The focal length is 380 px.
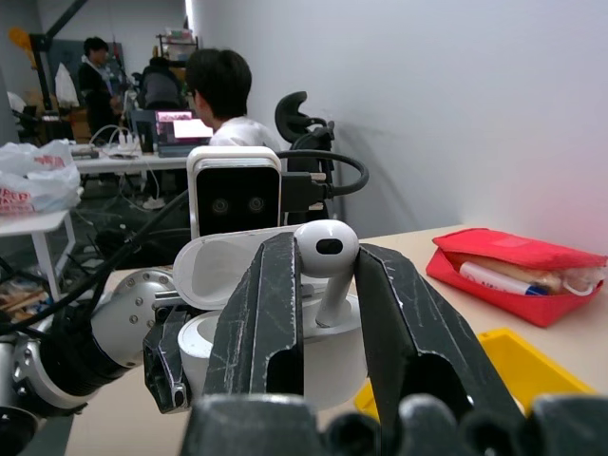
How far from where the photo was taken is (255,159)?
184mm

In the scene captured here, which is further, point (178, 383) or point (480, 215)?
point (480, 215)

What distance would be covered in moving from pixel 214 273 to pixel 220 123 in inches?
49.03

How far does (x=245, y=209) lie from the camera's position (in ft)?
0.627

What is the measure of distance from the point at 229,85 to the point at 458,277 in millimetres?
981

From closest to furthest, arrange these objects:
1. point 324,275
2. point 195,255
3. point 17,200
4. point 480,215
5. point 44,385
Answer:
point 324,275 → point 195,255 → point 44,385 → point 480,215 → point 17,200

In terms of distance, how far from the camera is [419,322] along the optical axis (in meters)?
0.064

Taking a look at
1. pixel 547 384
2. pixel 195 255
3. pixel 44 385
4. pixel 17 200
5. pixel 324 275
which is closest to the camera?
pixel 324 275

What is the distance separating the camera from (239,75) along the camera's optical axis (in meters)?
1.273

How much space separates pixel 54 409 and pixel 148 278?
118 mm

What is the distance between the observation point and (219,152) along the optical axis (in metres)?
0.179

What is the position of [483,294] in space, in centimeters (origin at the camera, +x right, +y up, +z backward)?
(30.1, -10.9, -60.7)

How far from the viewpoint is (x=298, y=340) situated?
0.060m

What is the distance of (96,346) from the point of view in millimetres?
256

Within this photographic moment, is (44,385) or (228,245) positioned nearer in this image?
(228,245)

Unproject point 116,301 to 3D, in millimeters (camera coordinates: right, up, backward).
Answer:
(-124, -50, -256)

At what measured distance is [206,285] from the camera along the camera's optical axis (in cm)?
15.1

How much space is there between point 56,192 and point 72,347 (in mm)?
1415

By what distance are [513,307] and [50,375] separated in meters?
0.587

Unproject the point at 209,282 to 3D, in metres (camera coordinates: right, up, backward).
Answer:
(-0.036, -0.022, -0.151)

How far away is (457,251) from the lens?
0.647 meters

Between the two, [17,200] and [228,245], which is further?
[17,200]
